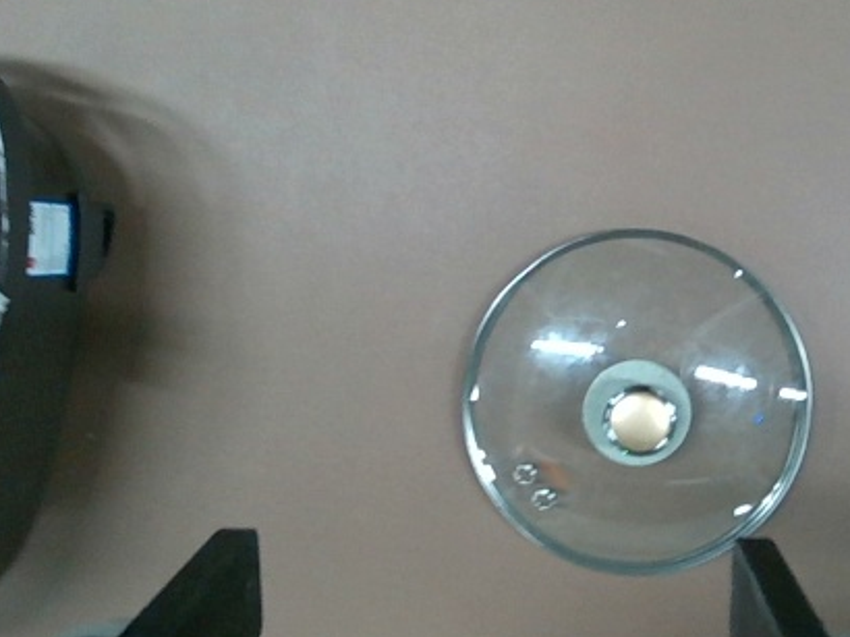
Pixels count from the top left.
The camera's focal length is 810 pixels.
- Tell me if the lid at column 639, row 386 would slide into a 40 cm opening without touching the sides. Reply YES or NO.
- YES.
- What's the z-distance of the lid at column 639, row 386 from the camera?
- That's 50.7 cm.
